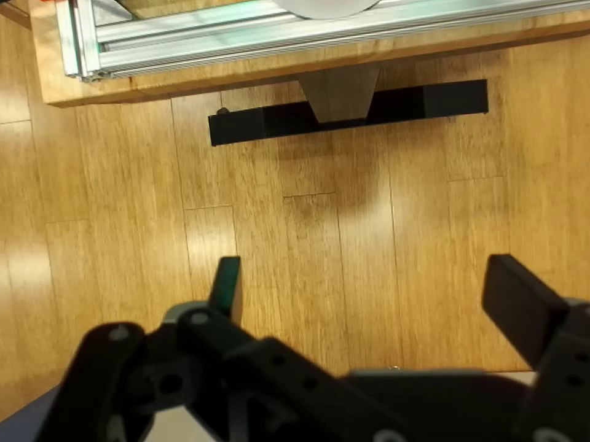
Estimate how far the point at x=44, y=134 lies from the wooden floor @ x=127, y=202 in the physical scene. Answer in feet. Just the number.
1.1
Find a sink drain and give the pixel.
Not visible.
